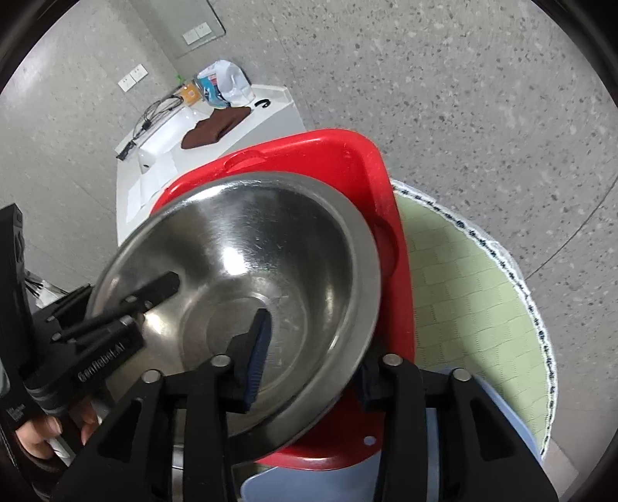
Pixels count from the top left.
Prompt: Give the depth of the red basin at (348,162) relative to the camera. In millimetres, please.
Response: 158 millimetres.

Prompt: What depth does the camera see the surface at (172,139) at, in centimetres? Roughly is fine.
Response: 71 centimetres.

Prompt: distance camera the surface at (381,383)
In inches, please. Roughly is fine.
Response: 3 inches.

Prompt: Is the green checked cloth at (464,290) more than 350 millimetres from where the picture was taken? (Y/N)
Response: N.

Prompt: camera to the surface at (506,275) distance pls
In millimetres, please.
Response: 144 millimetres.

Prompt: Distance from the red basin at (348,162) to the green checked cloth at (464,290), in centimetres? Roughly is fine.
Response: 13 centimetres.

